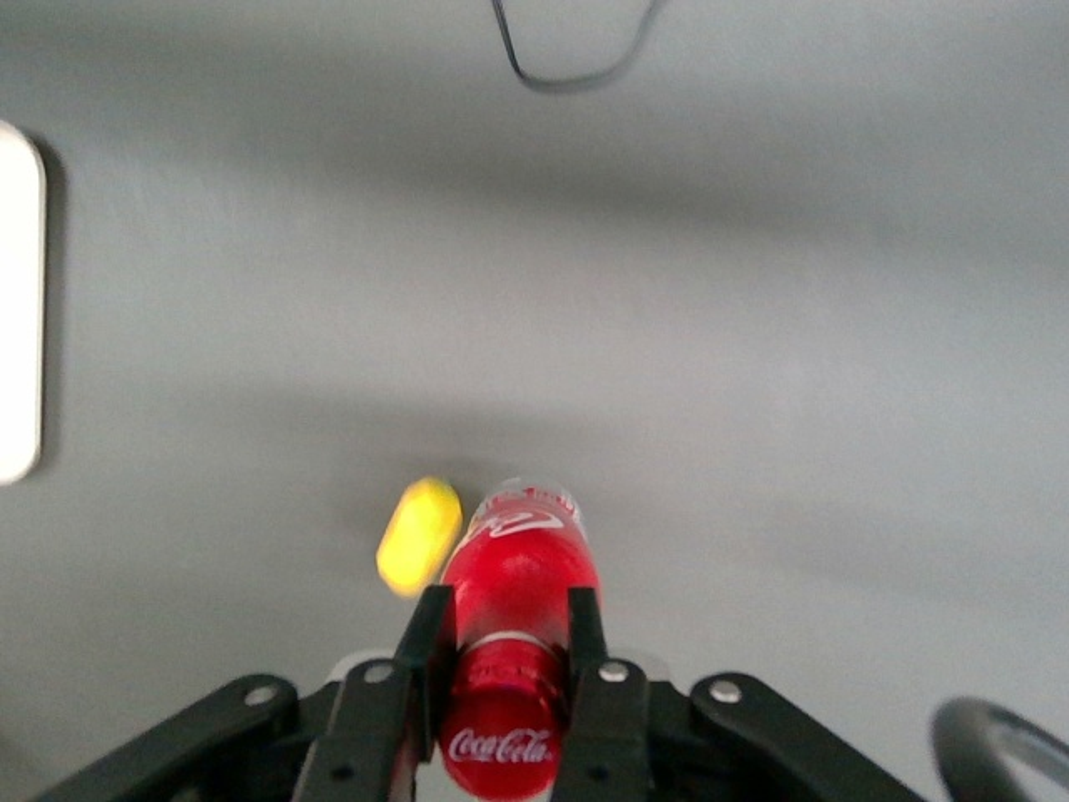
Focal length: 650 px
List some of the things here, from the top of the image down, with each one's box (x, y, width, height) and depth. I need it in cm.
white rectangular object: [0, 122, 45, 363]; 48.0 cm
yellow plastic object: [376, 478, 87, 118]; 45.0 cm

